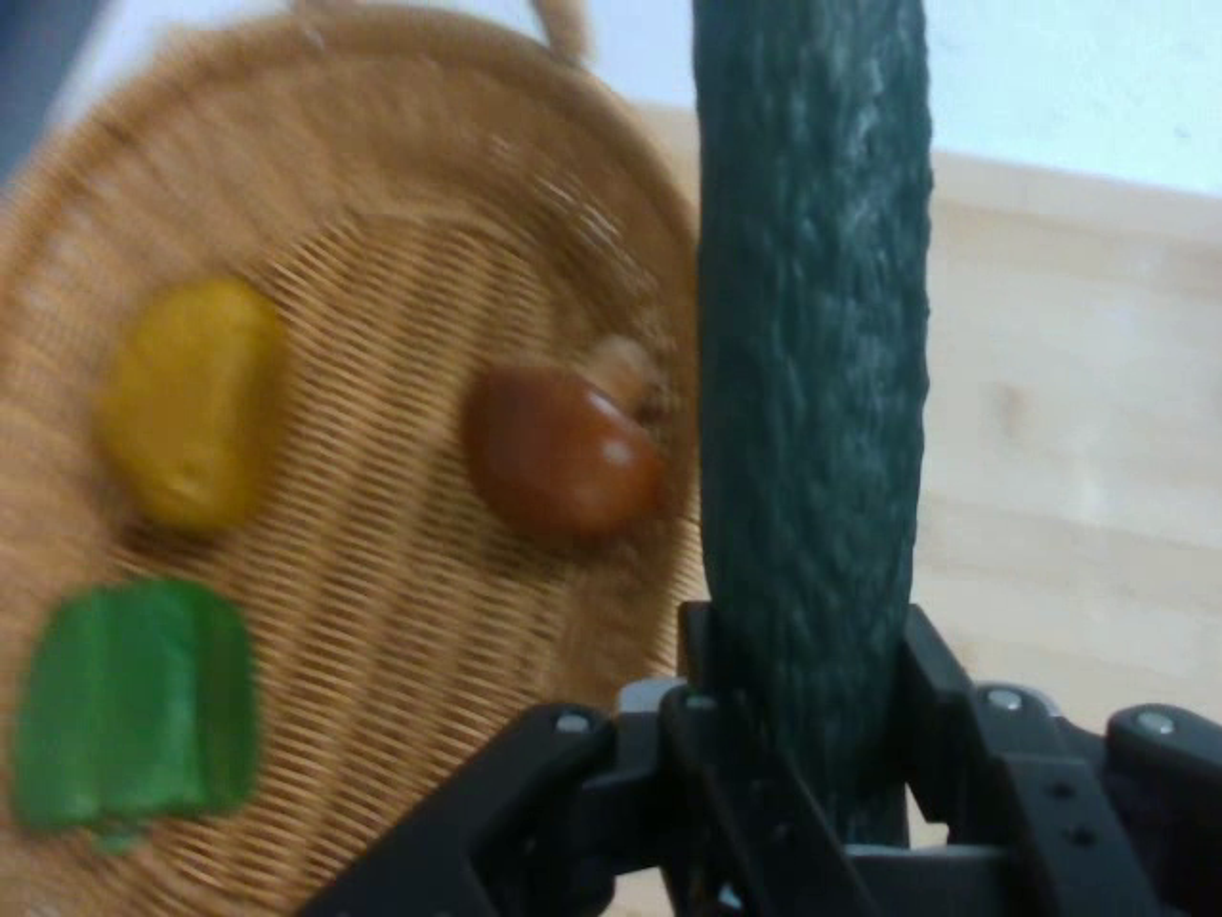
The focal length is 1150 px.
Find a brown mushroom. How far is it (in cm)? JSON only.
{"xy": [562, 447], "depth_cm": 37.1}
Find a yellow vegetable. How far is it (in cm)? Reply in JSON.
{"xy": [189, 400], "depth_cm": 39.5}
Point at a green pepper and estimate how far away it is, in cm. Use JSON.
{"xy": [132, 703], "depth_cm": 36.6}
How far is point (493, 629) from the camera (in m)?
0.422
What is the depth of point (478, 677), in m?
0.419
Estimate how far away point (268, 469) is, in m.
0.421
